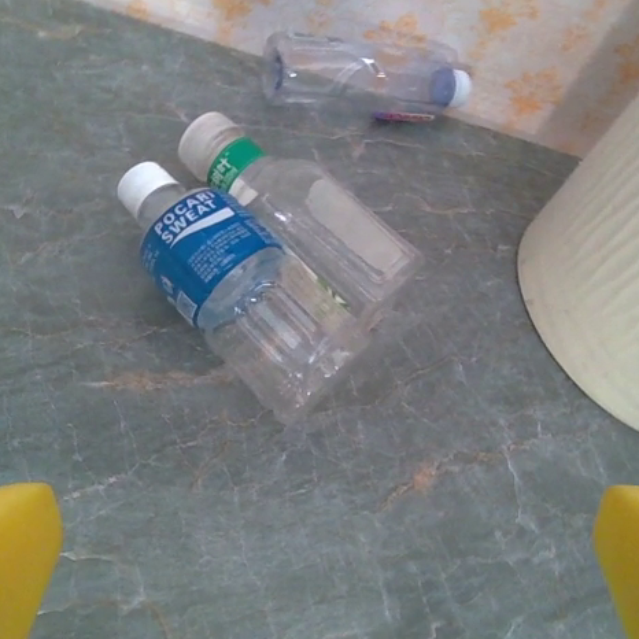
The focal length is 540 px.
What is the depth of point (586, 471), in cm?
34.0
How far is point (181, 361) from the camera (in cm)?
29.0
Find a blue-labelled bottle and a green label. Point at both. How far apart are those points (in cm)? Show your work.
Blue-labelled bottle: pixel (261, 309), depth ≈ 25.6 cm
Green label: pixel (242, 151), depth ≈ 32.0 cm
Difference across the image ≈ 9.6 cm
Depth difference = 32.0 - 25.6 = 6.4 cm
Total distance = sqrt(difference across the image^2 + depth difference^2) = sqrt(9.6^2 + 6.4^2) = 11.5 cm
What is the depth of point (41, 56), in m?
0.37
